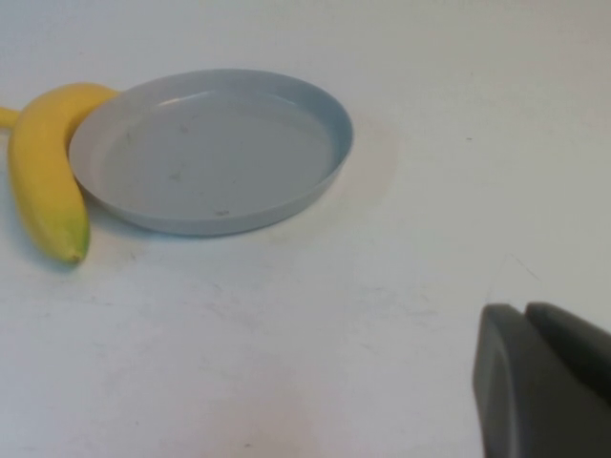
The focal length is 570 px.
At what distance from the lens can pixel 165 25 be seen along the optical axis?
525 mm

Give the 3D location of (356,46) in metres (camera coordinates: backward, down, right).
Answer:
(-0.497, -0.163, 0.051)

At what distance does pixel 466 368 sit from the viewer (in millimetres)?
251

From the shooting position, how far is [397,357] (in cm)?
25.5

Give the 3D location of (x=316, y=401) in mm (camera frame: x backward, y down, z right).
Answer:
(-238, 69, 8)

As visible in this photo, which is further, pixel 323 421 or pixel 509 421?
pixel 323 421

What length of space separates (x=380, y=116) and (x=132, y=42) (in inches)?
9.23

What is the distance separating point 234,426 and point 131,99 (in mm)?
244

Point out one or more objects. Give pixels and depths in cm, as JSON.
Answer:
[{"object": "grey-blue plate", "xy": [211, 147], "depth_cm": 37.0}]

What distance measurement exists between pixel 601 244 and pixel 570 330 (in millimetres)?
239

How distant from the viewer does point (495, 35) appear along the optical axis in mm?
513

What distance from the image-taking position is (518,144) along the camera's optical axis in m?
0.383

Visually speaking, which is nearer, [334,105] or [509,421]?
[509,421]

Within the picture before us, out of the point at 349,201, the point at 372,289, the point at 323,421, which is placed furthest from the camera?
the point at 349,201

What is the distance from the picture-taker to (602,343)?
0.315ft

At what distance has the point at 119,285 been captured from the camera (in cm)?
28.6

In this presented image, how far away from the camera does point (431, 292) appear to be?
11.18 inches
